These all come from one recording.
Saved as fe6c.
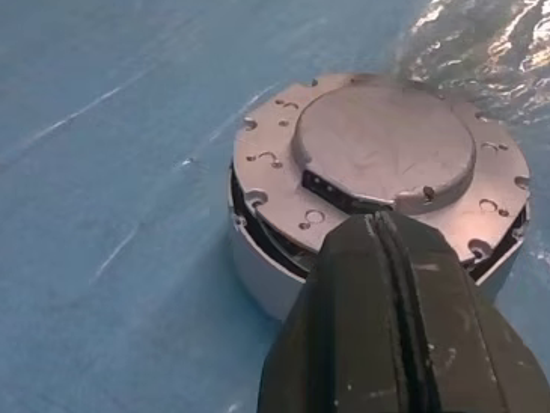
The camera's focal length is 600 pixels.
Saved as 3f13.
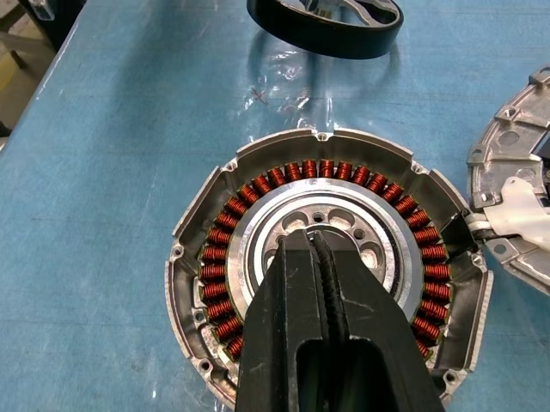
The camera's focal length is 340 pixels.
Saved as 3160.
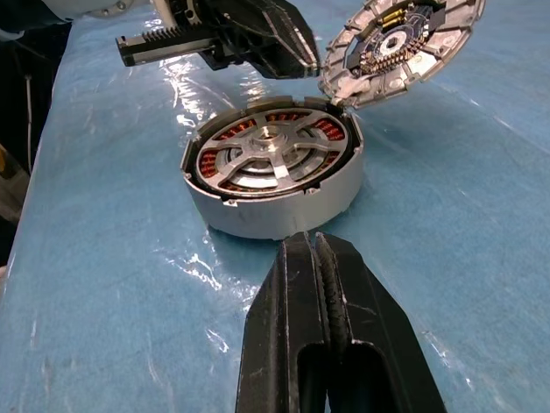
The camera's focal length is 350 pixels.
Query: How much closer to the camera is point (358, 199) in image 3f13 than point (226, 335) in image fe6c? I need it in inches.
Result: 2.8 inches
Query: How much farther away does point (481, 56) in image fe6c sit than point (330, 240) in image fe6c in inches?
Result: 8.5 inches
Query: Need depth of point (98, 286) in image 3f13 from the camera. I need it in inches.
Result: 5.2 inches
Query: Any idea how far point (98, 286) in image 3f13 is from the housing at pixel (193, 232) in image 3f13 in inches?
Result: 1.9 inches
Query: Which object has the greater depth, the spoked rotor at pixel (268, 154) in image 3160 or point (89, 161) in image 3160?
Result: point (89, 161) in image 3160
